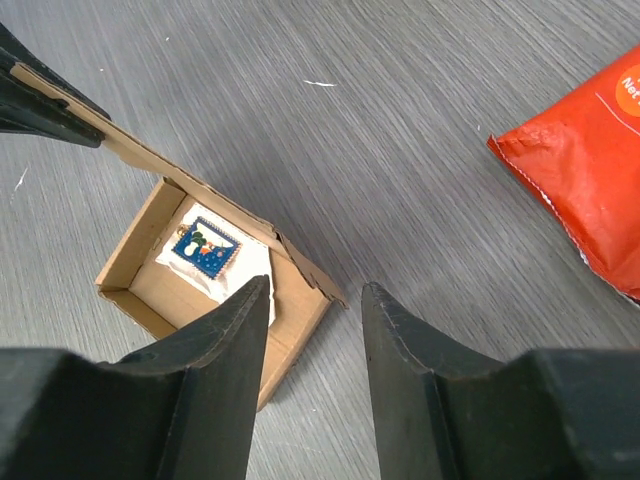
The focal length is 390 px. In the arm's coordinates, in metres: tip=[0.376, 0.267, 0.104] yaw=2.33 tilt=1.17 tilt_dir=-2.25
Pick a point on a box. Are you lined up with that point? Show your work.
Box: at (141, 287)
Spot straight below the gripper: (360, 309)
Offset right in the image ≈ -0.148 m
Offset up in the image ≈ 0.017 m
Image right, in the arm's axes = (cos(yaw), sin(yaw)) = (cos(2.33), sin(2.33)) = (-0.688, 0.725)
Image up, in the arm's axes = (-sin(yaw), cos(yaw)) = (-0.725, -0.688)
Move = offset right × image right + offset up × image up = -0.148 × (-0.688, 0.725) + 0.017 × (-0.725, -0.688) = (0.089, -0.119) m
New position = tip + move = (0.376, 0.267) + (0.089, -0.119) = (0.465, 0.148) m
Distance to move = √(0.089² + (-0.119)²) = 0.149 m
Lined up (within 0.02 m)? 0.149 ≥ 0.02, so no
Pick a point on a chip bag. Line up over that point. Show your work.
Chip bag: at (574, 154)
Spot straight below the gripper: (360, 309)
Offset right in the image ≈ 0.115 m
Offset up in the image ≈ 0.070 m
Image right, in the arm's axes = (cos(yaw), sin(yaw)) = (cos(2.33), sin(2.33)) = (-0.688, 0.725)
Image up, in the arm's axes = (-sin(yaw), cos(yaw)) = (-0.725, -0.688)
Move = offset right × image right + offset up × image up = 0.115 × (-0.688, 0.725) + 0.070 × (-0.725, -0.688) = (-0.130, 0.035) m
New position = tip + move = (0.376, 0.267) + (-0.130, 0.035) = (0.246, 0.302) m
Distance to move = √((-0.130)² + 0.035²) = 0.135 m
Lined up before the move (within 0.02 m)? 0.135 ≥ 0.02, so no
